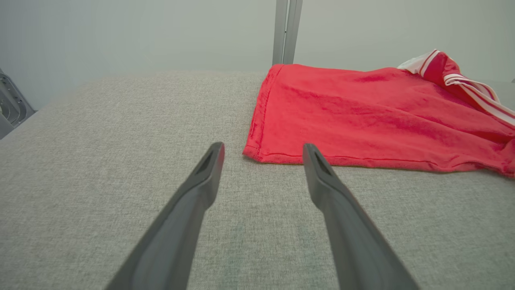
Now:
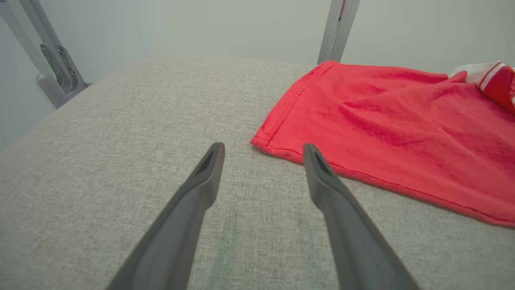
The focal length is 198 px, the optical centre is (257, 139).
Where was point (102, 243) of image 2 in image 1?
[48, 260]
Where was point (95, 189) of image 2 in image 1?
[39, 212]
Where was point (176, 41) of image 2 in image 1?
[129, 59]
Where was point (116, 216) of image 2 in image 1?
[61, 234]
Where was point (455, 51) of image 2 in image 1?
[388, 47]
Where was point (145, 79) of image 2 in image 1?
[90, 100]
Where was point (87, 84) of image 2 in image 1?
[36, 112]
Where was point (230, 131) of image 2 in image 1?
[174, 141]
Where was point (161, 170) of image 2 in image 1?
[105, 185]
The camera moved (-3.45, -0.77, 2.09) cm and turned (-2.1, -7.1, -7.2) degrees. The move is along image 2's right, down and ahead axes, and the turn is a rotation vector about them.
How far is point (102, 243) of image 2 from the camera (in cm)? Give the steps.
In image 1: (48, 260)
Lens distortion: too large to triangulate
Estimated depth ≈ 12.6 cm
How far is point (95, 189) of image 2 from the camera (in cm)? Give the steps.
In image 1: (39, 212)
Lens distortion: too large to triangulate
Estimated depth ≈ 15.3 cm
